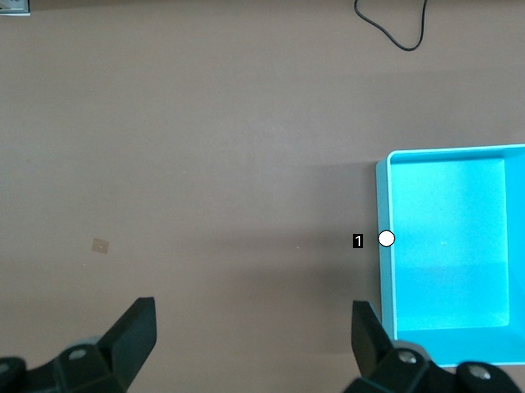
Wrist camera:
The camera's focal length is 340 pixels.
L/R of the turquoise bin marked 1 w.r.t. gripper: right
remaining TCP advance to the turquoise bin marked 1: 356 millimeters
